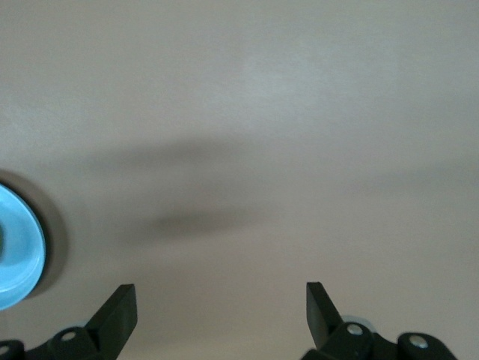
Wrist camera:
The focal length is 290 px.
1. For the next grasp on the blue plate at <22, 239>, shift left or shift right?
Left.
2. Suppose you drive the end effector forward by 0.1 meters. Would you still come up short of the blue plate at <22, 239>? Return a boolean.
True
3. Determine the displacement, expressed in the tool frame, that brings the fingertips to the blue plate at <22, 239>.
Left: 0.290 meters / down: 0.048 meters / forward: 0.233 meters.
